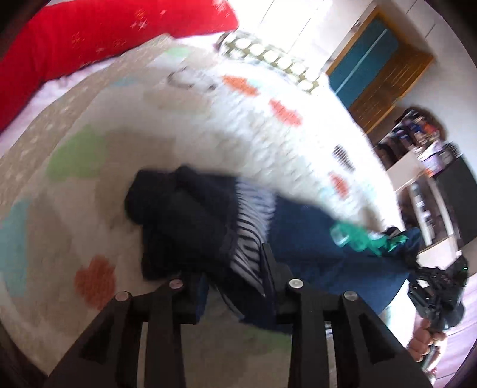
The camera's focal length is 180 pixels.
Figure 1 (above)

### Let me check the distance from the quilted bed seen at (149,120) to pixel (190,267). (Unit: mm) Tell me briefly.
My estimate is 199 millimetres.

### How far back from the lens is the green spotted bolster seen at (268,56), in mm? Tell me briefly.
The camera is 468 millimetres from the green spotted bolster seen at (268,56).

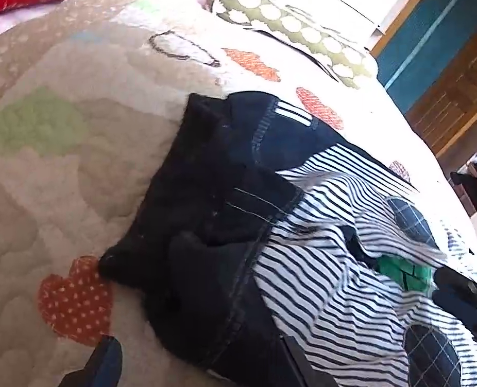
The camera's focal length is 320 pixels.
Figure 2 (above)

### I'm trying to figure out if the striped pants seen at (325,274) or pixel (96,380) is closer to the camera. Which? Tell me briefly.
Should be pixel (96,380).

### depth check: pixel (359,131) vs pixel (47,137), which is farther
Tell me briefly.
Pixel (359,131) is farther.

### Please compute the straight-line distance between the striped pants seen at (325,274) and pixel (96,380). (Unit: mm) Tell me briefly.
They're about 151 millimetres apart.

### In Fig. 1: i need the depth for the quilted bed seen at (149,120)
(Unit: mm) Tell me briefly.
It's roughly 210 millimetres from the lens.

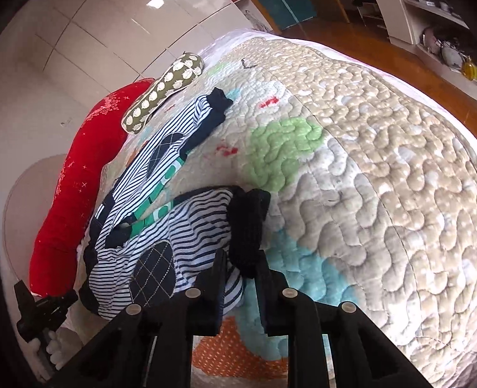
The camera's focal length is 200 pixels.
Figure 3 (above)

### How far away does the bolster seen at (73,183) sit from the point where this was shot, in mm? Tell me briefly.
Depth: 532 millimetres.

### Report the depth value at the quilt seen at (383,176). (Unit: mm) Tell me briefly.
The quilt seen at (383,176) sits about 109 millimetres away.

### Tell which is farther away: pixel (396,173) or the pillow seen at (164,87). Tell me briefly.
Looks like the pillow seen at (164,87).

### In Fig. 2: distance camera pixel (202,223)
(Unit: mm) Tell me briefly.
Depth: 174 millimetres.

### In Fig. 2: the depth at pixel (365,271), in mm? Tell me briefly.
Around 242 millimetres.

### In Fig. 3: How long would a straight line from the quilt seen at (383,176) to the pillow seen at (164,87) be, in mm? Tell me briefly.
Looks like 678 millimetres.

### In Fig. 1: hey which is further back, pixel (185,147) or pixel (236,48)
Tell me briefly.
Pixel (236,48) sits farther back.

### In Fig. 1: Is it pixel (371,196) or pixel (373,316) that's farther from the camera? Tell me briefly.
It would be pixel (371,196).

